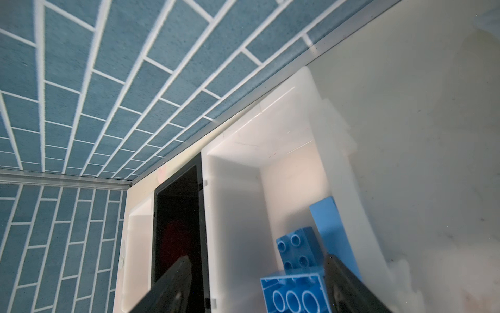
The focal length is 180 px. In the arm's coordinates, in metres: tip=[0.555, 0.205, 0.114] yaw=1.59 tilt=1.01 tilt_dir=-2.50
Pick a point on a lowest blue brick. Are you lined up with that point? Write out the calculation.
Lowest blue brick: pixel (294, 295)
Where the gripper would land if it went straight down: (312, 248)
Offset right in the image ≈ -0.008 m
Offset up in the image ≈ -0.028 m
Image right, in the arm's axes = (cos(yaw), sin(yaw)) = (cos(1.59), sin(1.59)) = (-0.019, 1.000)
Image up, in the arm's axes = (-sin(yaw), cos(yaw)) = (-1.000, -0.019)
Move = offset right × image right + offset up × image up = -0.008 × (-0.019, 1.000) + (-0.028) × (-1.000, -0.019) = (0.028, -0.007) m
Goal = tip + move = (0.555, 0.205) + (0.028, -0.007) = (0.583, 0.198) m
Length of the move = √(0.028² + (-0.007)²) = 0.029 m
Lined up (within 0.02 m)? 0.029 ≥ 0.02, so no
